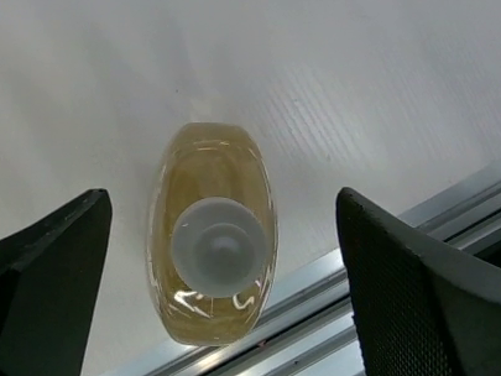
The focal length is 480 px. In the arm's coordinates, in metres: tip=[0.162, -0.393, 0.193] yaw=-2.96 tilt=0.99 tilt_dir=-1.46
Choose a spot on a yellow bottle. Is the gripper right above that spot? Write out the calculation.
Yellow bottle: pixel (213, 231)
Going straight down, the gripper lands at: (218, 201)
Offset right in the image: about -0.002 m
Offset up in the image: about -0.009 m
Image right, in the arm's axes = (cos(yaw), sin(yaw)) = (cos(-2.96), sin(-2.96)) = (-0.984, -0.181)
Image up, in the arm's axes = (-sin(yaw), cos(yaw)) = (0.181, -0.984)
Move = offset right * image right + offset up * image up = -0.002 * (-0.984, -0.181) + (-0.009) * (0.181, -0.984) = (0.000, 0.009) m
Target = tip + move = (0.162, -0.393) + (0.000, 0.009) = (0.162, -0.384) m
Length of the move = sqrt(0.000^2 + 0.009^2) = 0.009 m
Lined up (within 0.02 m)? 0.009 < 0.02, so yes
